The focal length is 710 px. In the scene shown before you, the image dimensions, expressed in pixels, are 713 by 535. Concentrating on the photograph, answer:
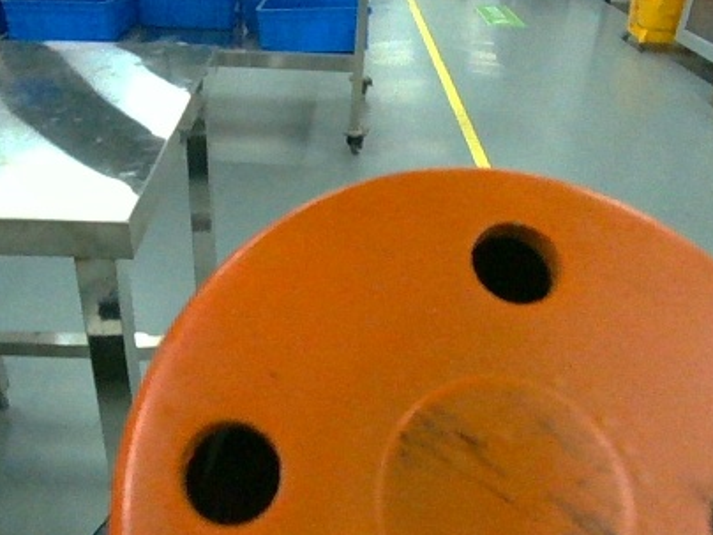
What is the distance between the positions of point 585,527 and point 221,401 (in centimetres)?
3.6

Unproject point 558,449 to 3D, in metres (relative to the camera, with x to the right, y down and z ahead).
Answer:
(0.019, 0.017, 0.069)

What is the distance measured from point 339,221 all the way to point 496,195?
1.8 cm

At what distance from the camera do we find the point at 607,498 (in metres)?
0.067

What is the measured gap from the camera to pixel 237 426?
0.071 metres

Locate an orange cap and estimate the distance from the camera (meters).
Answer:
(493, 444), 0.070 meters

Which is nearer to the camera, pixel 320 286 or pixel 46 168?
pixel 320 286

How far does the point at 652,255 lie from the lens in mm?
78

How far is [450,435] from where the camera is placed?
7.0 cm

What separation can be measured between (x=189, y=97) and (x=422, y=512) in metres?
0.901

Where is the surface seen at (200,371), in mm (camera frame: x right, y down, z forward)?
(-16, 11, 72)

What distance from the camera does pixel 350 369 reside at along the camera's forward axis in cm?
7.3

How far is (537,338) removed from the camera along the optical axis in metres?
0.075

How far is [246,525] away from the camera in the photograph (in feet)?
0.220

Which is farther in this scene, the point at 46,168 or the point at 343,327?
the point at 46,168

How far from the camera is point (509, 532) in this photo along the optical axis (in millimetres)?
66

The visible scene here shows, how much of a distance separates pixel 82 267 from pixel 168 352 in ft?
1.975

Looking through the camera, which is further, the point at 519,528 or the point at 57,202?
the point at 57,202
